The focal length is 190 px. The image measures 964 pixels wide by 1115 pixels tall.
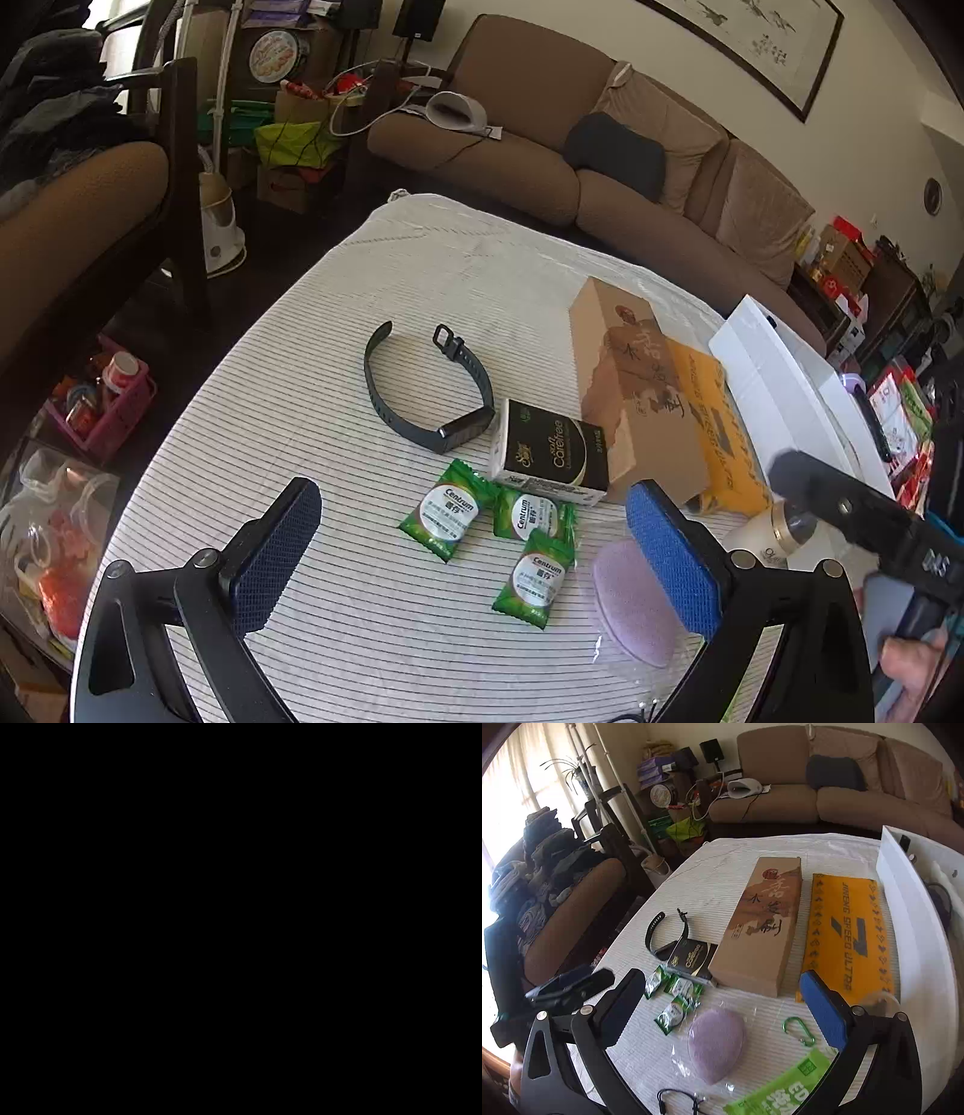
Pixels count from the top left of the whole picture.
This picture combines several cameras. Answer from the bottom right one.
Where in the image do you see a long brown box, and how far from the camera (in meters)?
(761, 925), 0.218 meters

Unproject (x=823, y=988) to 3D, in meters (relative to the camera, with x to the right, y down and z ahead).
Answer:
(0.053, 0.037, 0.082)

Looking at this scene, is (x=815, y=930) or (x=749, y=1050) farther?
(x=815, y=930)

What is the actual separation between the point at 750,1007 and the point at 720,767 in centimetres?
182.2

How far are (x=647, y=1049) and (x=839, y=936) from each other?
29.9 centimetres

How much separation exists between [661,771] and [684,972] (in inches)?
71.07

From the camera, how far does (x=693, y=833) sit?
121.6 cm

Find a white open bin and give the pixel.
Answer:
(918, 940)

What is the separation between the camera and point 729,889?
0.361 m

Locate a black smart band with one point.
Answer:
(662,934)

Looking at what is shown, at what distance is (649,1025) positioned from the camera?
213 mm

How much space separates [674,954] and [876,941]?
285 millimetres

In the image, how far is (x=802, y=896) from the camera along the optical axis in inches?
11.64

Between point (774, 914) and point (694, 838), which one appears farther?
point (694, 838)

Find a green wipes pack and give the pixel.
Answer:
(783,1091)

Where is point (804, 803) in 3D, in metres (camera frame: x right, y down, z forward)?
(0.405, -0.552, 0.716)

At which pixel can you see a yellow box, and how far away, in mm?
[848,934], 213 mm

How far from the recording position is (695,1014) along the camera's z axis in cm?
20.9

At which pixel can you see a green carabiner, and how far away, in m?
(798,1030), 0.164 m

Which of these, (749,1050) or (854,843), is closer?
(749,1050)

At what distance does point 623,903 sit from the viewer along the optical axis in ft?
2.700

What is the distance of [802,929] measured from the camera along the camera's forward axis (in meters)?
0.251

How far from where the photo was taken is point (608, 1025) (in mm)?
63
